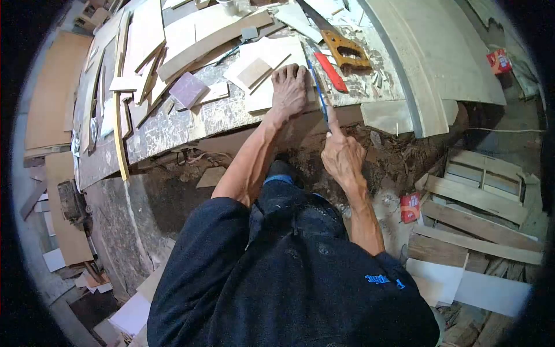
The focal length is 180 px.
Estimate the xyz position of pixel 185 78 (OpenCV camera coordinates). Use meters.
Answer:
(-0.284, -0.270, 0.401)

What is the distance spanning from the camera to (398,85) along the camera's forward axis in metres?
0.43

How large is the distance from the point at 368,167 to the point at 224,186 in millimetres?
1284

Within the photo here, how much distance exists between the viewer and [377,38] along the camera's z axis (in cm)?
41.9

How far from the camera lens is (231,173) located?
0.959 ft

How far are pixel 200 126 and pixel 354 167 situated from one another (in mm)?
398

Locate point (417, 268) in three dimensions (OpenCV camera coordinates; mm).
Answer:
(1277, 915, 1141)

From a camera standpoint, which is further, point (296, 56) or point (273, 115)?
point (296, 56)

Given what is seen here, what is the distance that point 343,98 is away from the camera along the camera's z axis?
43.4 centimetres

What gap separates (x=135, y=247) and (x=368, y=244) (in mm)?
2568

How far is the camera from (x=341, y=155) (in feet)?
1.02

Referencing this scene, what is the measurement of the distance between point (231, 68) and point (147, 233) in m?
2.02

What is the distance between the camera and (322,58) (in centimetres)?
40.3

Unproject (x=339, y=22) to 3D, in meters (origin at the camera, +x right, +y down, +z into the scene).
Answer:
(0.185, -0.496, 0.410)

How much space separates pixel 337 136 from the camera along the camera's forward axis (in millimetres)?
322

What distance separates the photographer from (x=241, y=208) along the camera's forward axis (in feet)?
0.89

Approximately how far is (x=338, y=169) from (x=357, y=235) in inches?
5.57

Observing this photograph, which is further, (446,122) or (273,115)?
(446,122)

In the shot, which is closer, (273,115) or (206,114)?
(273,115)

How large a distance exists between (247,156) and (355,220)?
0.24 meters

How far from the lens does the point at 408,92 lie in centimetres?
41.0
